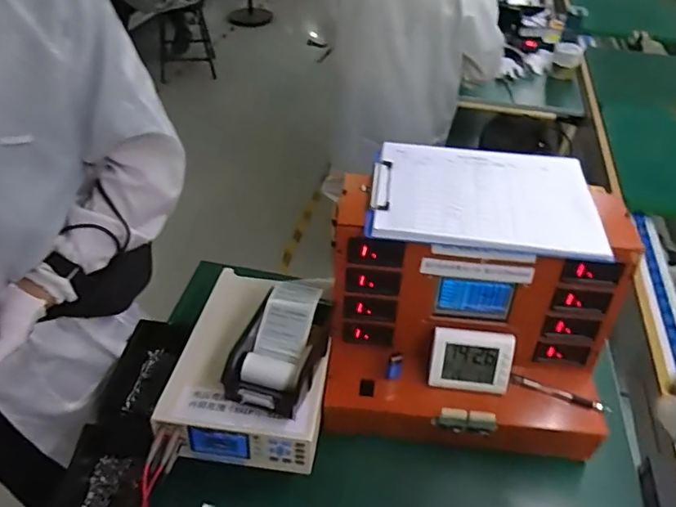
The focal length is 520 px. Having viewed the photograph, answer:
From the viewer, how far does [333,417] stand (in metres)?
0.834

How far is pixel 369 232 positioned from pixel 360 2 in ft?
3.114

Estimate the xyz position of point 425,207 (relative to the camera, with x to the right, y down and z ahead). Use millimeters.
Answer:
(119, -63, 700)

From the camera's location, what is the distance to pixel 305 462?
2.234ft

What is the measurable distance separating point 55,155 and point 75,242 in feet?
0.403

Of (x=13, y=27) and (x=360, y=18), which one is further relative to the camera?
(x=360, y=18)

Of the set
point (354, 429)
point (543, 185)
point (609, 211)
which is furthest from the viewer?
point (609, 211)

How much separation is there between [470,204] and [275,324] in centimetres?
32.4

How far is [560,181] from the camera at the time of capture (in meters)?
0.750

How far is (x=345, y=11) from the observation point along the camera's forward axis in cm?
141.3

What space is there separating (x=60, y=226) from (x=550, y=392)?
71.9 cm

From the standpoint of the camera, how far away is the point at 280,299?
75.7 centimetres

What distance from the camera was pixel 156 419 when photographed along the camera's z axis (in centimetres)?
66.9

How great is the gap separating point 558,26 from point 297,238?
1.320 m

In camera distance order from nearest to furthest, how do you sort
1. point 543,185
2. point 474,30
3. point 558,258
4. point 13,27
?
point 13,27 → point 558,258 → point 543,185 → point 474,30

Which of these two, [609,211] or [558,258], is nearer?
[558,258]

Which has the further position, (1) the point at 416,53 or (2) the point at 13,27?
(1) the point at 416,53

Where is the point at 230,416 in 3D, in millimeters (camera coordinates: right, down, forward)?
(-142, 214, 676)

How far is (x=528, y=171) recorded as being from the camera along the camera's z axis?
77.0 cm

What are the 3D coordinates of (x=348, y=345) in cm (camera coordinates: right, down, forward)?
(1.6, 14.3, 80.1)

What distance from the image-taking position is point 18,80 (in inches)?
21.74

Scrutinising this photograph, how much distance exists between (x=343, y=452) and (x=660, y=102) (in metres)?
1.630

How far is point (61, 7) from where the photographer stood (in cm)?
55.3
